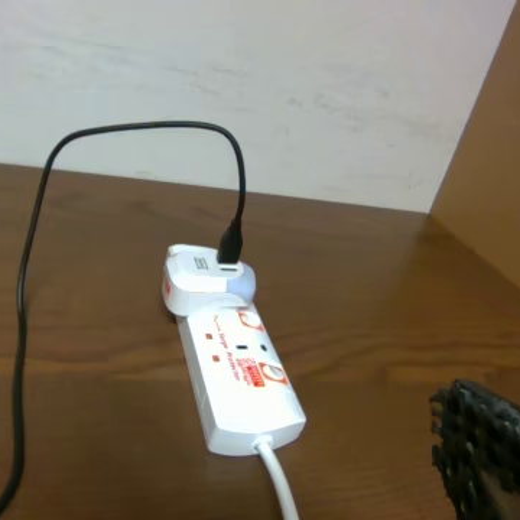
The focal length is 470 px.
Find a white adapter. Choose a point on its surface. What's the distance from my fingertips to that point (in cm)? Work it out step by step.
Where the fingertips would meet: at (195, 429), depth ≈ 9.5 cm
White adapter: at (205, 283), depth ≈ 33.7 cm
Forward = object depth − fingertip depth = 33.7 − 9.5 = 24.2 cm
Right of the fingertips ≈ 0.7 cm
Down from the fingertips ≈ -1.6 cm
Straight-line distance = √(forward² + right² + down²) = √(24.2² + 0.7² + (-1.6)²) = 24.3 cm
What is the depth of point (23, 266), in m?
0.395
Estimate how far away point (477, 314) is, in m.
0.490
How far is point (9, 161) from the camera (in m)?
0.581
